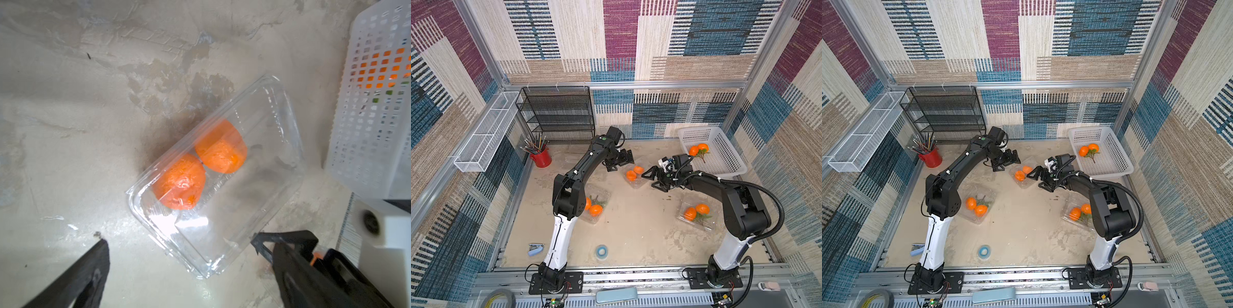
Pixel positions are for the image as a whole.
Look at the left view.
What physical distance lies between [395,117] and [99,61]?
394 millimetres

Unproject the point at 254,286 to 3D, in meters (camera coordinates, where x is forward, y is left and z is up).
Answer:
(0.366, -0.097, -0.252)

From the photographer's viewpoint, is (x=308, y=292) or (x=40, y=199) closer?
(x=308, y=292)

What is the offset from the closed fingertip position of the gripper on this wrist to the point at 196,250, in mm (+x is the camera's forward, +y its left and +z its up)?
(159, 7, -85)

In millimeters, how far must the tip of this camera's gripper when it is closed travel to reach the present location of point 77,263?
54

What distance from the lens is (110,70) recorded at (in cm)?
14.5

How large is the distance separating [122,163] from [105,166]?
0.02 meters

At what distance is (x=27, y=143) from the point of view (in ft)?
0.41

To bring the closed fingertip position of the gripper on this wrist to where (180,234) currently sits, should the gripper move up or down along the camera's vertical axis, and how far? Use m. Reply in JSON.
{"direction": "down", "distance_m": 0.052}

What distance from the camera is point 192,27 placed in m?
0.17

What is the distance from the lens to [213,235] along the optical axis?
0.27m

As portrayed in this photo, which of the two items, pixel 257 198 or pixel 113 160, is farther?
pixel 257 198

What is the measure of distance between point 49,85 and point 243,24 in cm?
20.8

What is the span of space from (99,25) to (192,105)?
108 mm

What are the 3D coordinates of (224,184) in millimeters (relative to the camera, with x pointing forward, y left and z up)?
(251, -25, -40)

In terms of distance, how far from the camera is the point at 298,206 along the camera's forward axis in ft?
1.24

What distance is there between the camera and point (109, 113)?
6.01 inches

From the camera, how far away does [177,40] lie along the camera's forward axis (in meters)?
0.17

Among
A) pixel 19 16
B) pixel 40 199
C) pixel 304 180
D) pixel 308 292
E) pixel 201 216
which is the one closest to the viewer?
pixel 308 292

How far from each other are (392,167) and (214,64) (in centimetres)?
30.3

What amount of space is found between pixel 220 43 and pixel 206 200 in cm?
18.4

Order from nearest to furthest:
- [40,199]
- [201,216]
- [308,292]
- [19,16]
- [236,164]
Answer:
[308,292] → [19,16] → [40,199] → [236,164] → [201,216]

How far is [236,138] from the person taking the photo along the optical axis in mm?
224

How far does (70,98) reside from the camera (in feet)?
0.44

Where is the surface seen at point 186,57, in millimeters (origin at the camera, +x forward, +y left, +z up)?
(179, 20, 96)

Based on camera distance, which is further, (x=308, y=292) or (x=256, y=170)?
(x=256, y=170)

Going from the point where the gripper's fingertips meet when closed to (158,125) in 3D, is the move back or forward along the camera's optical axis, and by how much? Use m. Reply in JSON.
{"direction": "forward", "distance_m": 0.084}
